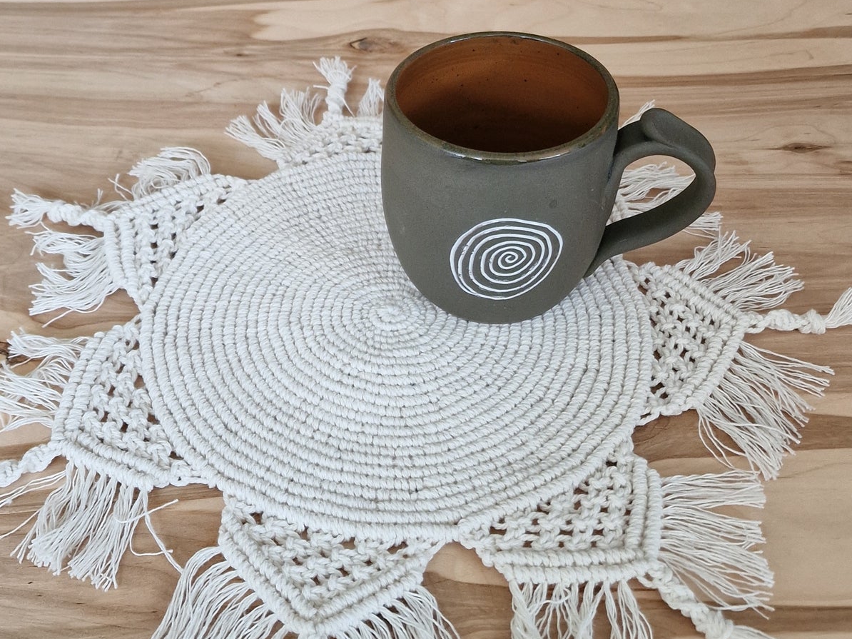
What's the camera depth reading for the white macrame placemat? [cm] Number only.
56.6
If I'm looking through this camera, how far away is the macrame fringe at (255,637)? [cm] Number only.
51.6
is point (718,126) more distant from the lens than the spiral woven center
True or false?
True
